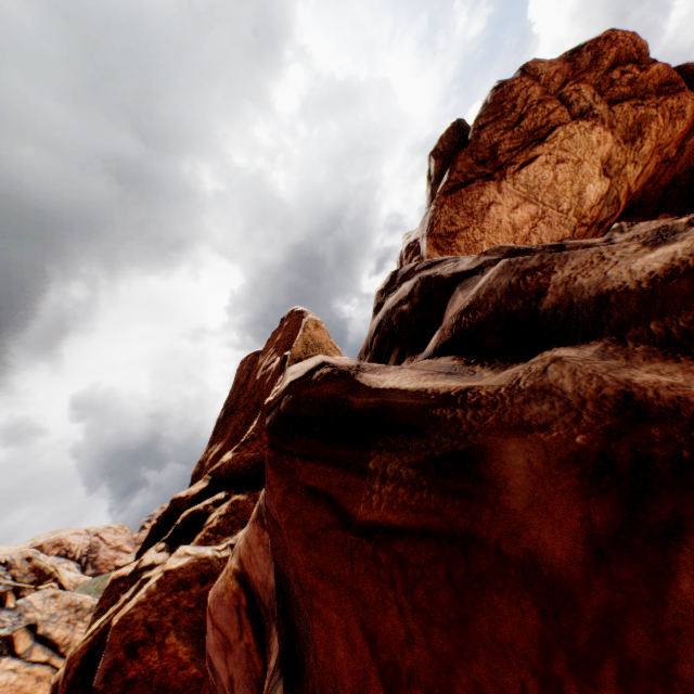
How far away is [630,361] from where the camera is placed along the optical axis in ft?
10.8

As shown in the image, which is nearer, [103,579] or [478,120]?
[478,120]

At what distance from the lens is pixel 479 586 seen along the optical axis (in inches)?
110

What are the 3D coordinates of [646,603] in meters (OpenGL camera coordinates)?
(1.91, -1.63, -2.21)

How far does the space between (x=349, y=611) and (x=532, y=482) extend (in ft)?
6.58

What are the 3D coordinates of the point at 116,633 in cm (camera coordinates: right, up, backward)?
(-663, -825, -998)

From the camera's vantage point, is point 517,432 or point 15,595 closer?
point 517,432

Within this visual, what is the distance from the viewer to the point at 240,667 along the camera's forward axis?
22.6 feet

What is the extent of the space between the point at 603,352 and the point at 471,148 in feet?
97.3

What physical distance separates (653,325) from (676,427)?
1319 mm

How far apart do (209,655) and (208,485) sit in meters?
9.87

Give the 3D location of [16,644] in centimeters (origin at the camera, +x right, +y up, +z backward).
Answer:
(-2248, -2027, -2362)

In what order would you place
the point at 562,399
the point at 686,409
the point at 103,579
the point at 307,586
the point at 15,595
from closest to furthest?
the point at 686,409 < the point at 562,399 < the point at 307,586 < the point at 15,595 < the point at 103,579

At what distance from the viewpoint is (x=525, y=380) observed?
346 centimetres

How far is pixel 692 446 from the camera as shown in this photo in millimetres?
2369

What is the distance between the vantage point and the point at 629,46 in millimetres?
23391

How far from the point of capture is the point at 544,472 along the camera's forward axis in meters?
2.81

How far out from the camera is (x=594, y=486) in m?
2.59

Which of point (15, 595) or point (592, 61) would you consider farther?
point (15, 595)

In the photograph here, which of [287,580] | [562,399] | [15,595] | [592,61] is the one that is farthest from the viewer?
[15,595]

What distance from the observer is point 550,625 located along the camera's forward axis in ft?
8.24

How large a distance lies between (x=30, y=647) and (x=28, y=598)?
7.19 m

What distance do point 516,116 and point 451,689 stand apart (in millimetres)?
31644
